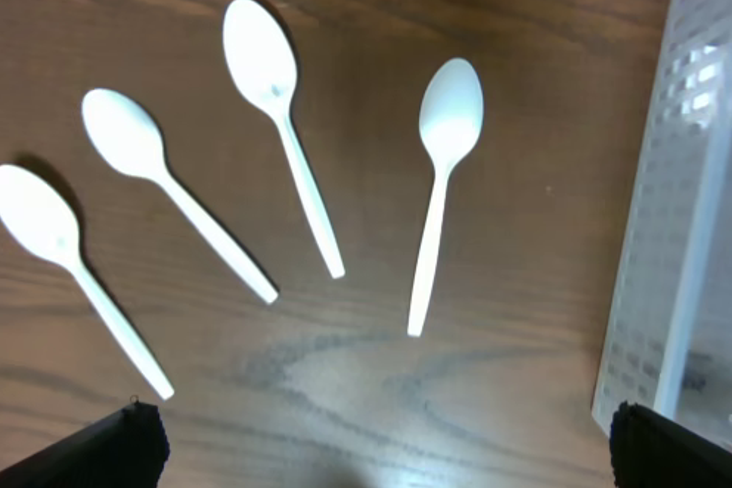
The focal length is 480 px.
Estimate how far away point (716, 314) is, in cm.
29.6
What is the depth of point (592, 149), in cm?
29.0
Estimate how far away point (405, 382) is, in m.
0.304
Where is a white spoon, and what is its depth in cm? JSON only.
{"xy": [34, 214], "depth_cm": 28.7}
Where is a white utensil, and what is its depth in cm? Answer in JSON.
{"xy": [123, 133], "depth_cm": 28.8}
